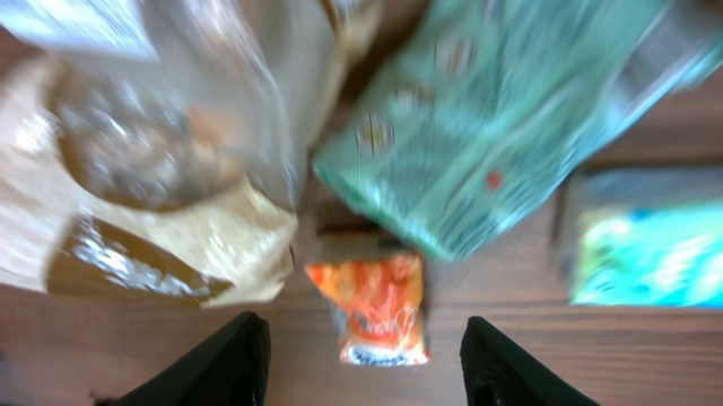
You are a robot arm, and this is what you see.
To center the gripper on the teal packet near [641, 237], go left or right?
A: left
B: right
=> B
Along the approach direction, how far is the teal packet near [641, 237] past the fingertips?
A: 3.8 centimeters
B: 8.1 centimeters
=> A
How much up-down offset separates the teal packet near [641, 237] from the TCP's approach line in the tool frame in centimeters?
=> Up 0.6 centimeters.
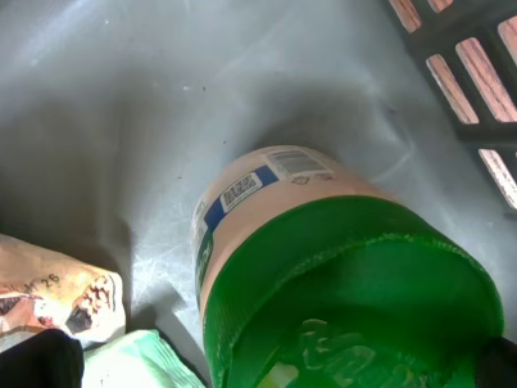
To center the gripper on the green lid near [353, 320], go left or right?
A: left
B: right
=> B
How much up-down offset separates the green lid near [353, 320] from the TCP's approach line in the tool frame in centimeters?
=> Up 1.4 centimeters.
